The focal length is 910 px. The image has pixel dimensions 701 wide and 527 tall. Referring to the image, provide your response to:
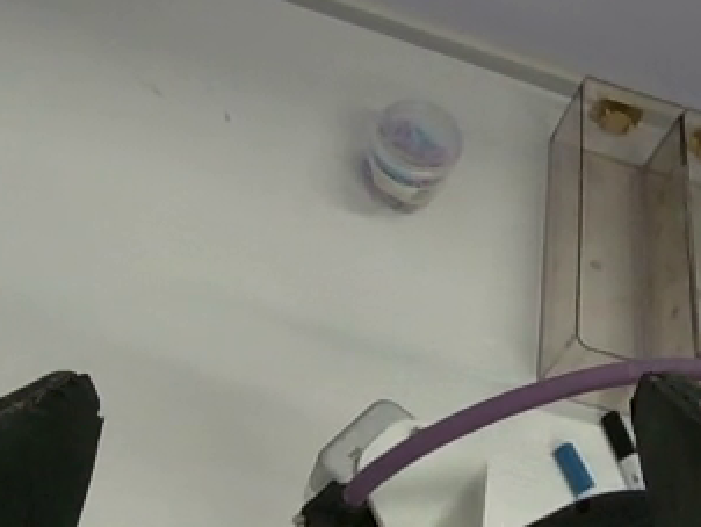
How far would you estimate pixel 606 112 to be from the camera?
66.2 cm

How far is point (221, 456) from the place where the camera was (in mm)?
490

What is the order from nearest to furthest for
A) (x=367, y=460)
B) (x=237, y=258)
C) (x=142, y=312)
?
(x=367, y=460) < (x=142, y=312) < (x=237, y=258)

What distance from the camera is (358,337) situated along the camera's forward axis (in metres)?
0.551

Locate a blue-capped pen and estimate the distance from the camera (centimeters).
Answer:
[576,467], 52.5 centimeters

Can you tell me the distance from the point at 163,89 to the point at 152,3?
0.285 feet

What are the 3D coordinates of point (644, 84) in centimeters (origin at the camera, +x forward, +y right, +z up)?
(75.2, 24.6, 14.9)

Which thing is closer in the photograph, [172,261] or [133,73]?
[172,261]

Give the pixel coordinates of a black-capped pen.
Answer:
[625,458]

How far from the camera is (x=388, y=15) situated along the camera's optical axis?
0.742 m

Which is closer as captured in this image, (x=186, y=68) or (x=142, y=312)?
(x=142, y=312)

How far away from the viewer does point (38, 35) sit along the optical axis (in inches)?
25.01

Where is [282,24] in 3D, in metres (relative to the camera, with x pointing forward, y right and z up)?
(0.696, -0.051, 0.181)

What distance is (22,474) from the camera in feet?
0.405

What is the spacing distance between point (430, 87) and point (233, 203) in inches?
7.70

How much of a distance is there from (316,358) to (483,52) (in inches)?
13.01

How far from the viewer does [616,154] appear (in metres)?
0.687

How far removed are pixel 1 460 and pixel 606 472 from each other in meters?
0.471

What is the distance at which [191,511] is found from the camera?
1.538 feet
